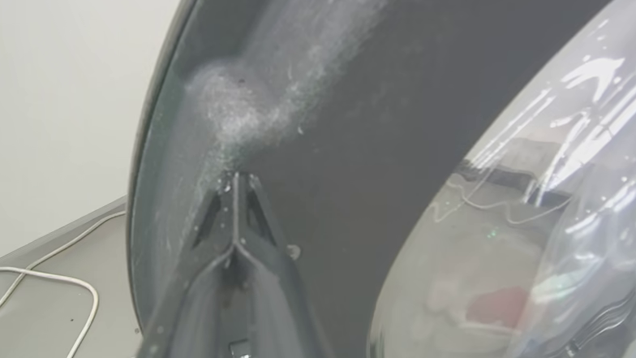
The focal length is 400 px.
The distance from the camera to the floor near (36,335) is 25.4 in.
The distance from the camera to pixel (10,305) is 27.0 in.
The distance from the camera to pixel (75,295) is 28.4 in.
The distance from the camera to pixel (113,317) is 27.5 in.
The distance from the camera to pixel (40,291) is 28.3 in.
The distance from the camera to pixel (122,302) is 28.5 in.
